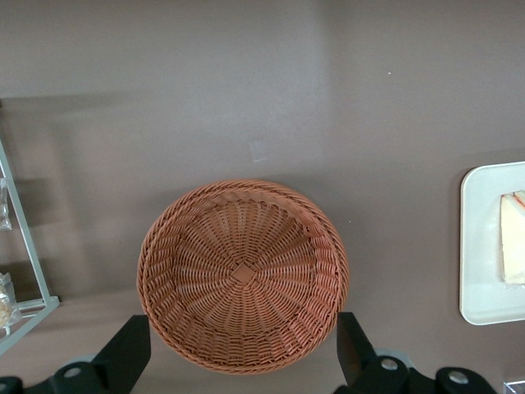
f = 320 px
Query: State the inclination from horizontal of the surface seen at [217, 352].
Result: 60 deg
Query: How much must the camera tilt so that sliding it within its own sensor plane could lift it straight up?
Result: 80 deg
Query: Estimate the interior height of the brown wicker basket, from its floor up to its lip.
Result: 0.045 meters
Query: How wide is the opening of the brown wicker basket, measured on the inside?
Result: 0.274 meters
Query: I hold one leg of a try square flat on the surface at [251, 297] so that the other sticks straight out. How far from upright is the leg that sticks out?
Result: 2 deg
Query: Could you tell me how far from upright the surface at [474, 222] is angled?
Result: 89 deg
